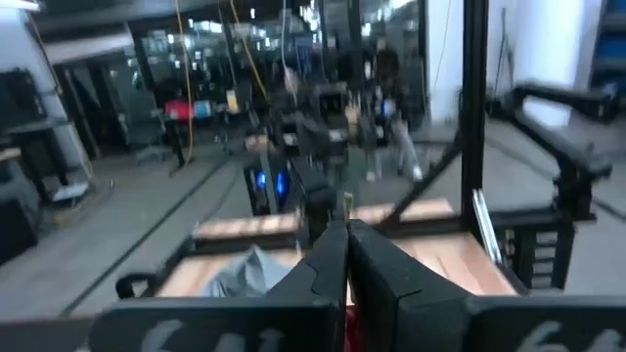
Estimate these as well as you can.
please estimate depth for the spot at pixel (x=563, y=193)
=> 74.3 cm.
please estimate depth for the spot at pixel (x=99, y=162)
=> 533.4 cm.
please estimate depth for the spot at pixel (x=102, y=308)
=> 203.4 cm.
